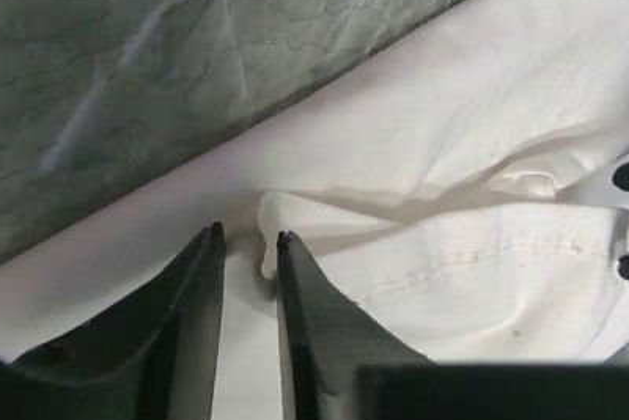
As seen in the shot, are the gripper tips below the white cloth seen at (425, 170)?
yes
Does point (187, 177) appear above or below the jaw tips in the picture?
above
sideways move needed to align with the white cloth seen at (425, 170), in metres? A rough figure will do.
0.05m to the right
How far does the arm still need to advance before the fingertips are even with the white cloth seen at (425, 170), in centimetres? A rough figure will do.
4cm
